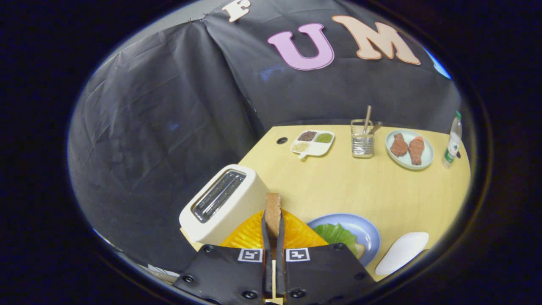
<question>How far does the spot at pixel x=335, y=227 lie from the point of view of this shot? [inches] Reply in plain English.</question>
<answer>About 9.1 in from the camera.</answer>
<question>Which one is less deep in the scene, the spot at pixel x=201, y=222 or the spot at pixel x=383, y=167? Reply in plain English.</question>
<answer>The spot at pixel x=201, y=222, by the look of it.</answer>
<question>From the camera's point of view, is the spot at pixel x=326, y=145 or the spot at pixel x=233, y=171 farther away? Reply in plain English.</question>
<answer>The spot at pixel x=326, y=145 is the more distant one.</answer>
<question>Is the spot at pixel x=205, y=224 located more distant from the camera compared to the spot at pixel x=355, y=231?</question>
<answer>no</answer>
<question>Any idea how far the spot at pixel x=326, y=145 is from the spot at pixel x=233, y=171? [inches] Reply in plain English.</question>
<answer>Close to 13.3 in.</answer>
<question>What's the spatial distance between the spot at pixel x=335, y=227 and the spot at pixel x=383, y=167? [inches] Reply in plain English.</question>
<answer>10.0 in or so.</answer>
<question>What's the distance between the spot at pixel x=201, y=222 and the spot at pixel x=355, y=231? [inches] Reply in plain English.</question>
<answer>They're about 11.6 in apart.</answer>
